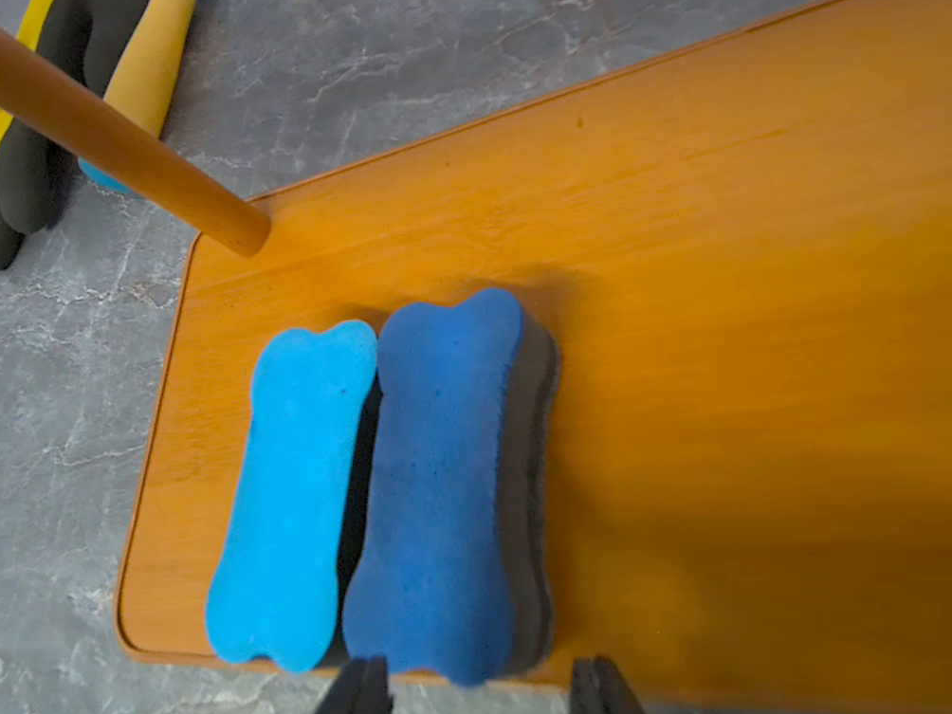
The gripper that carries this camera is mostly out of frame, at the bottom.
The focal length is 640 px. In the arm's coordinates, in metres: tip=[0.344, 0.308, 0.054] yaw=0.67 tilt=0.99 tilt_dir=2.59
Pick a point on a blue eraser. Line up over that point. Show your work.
Blue eraser: pixel (273, 595)
Spot straight below the gripper: (562, 692)
Error right in the picture ~ -0.052 m
Error up in the picture ~ 0.016 m
Picture right, in the arm's axes = (cos(yaw), sin(yaw)) = (cos(0.67), sin(0.67)) = (0.784, 0.621)
Picture up, in the arm's axes = (-sin(yaw), cos(yaw)) = (-0.621, 0.784)
Move = error right * picture right + error up * picture up = -0.052 * (0.784, 0.621) + 0.016 * (-0.621, 0.784) = (-0.051, -0.020) m
Target = tip + move = (0.344, 0.308) + (-0.051, -0.020) = (0.293, 0.288) m
Length of the move = sqrt((-0.051)**2 + (-0.020)**2) = 0.055 m
Lined up before the move (within 0.02 m)? 0.055 >= 0.02, so no
